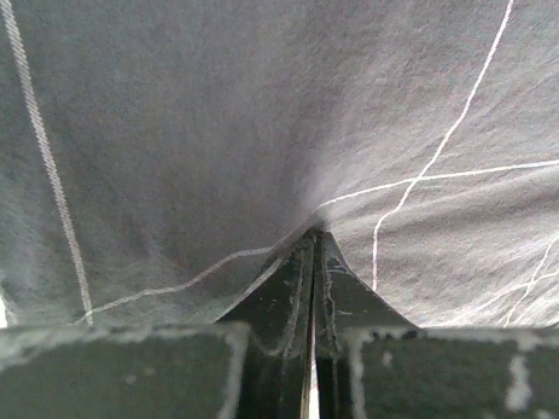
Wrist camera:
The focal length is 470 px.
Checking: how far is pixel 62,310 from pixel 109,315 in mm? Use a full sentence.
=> The estimated distance from pixel 109,315 to pixel 62,310 is 12 mm.
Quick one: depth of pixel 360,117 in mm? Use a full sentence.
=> The distance from the camera to pixel 360,117 is 107 mm.
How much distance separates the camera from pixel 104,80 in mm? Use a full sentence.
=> In camera coordinates, pixel 104,80 has a depth of 85 mm.
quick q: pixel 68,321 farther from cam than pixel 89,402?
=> yes
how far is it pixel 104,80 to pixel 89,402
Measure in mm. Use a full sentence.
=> The direct distance between pixel 104,80 and pixel 89,402 works out to 66 mm.
